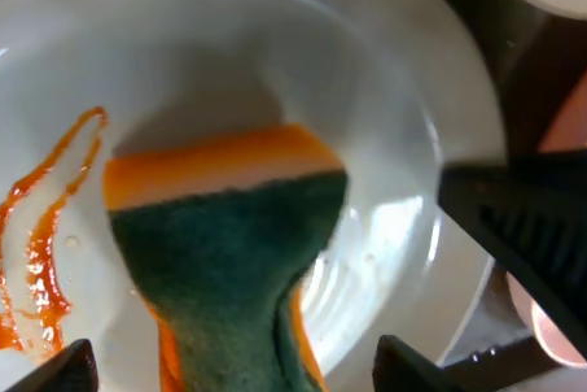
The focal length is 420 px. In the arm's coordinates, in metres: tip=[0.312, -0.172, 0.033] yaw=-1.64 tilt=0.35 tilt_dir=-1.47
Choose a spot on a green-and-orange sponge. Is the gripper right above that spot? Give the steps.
Green-and-orange sponge: pixel (231, 269)
Where the gripper would land: (224, 339)
Gap right in the image ≈ 0.002 m
Gap up in the image ≈ 0.019 m
Image right, in the arm's axes = (cos(yaw), sin(yaw)) = (cos(-1.64), sin(-1.64)) = (-0.069, -0.998)
Image up, in the arm's axes = (-sin(yaw), cos(yaw)) = (0.998, -0.069)
Move = gap right × image right + gap up × image up = 0.002 × (-0.069, -0.998) + 0.019 × (0.998, -0.069) = (0.019, -0.003) m
Goal = tip + move = (0.312, -0.172) + (0.019, -0.003) = (0.331, -0.175) m
Distance to move = √(0.019² + (-0.003)²) = 0.019 m
Lined up (within 0.02 m)? 0.019 < 0.02, so yes
